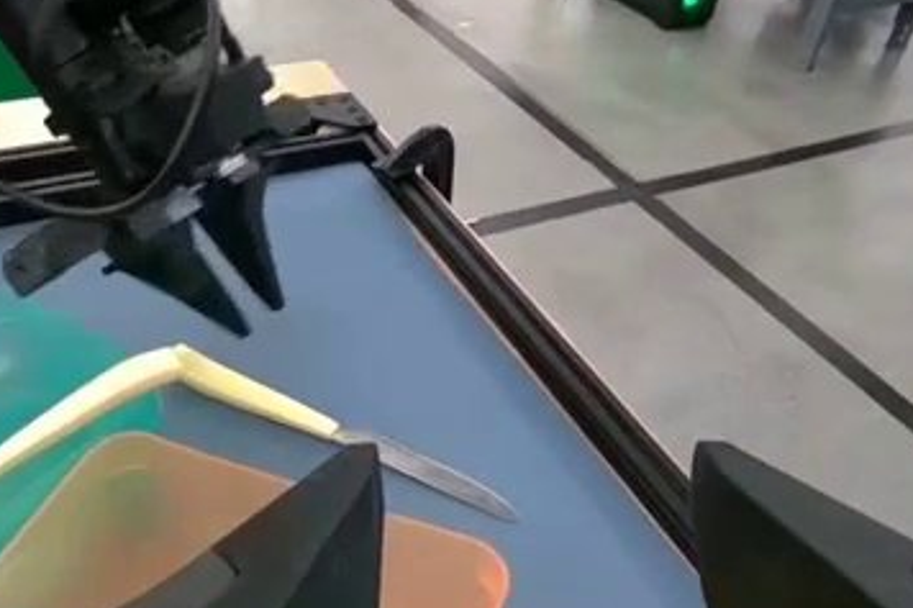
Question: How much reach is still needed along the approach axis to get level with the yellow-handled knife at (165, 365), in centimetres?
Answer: 33.7cm

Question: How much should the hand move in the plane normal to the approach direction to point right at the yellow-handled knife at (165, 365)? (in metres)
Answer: Left by 0.171m, down by 0.112m

